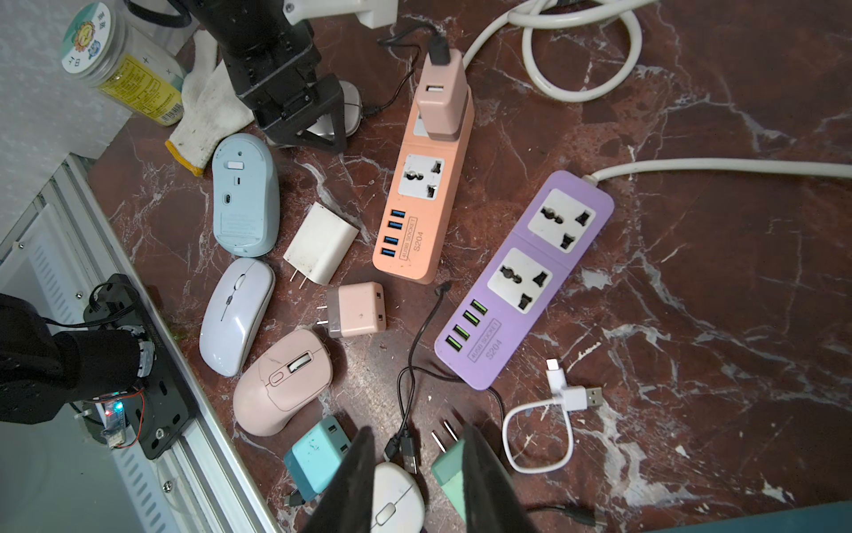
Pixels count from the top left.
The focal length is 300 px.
(1) how long is the purple power strip actually, not in the image
I need it in centimetres. Answer in JSON.
Solution: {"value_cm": 15.8}
(2) gripper aperture needed for the purple power strip (centimetres)? Answer in JSON.
Solution: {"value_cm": 4.9}
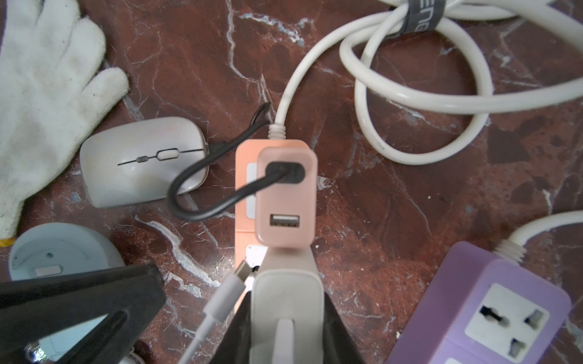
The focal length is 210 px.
(3) how long is the wireless mouse actually, not in the image
I need it in centimetres. Answer in JSON.
Solution: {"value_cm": 10.0}
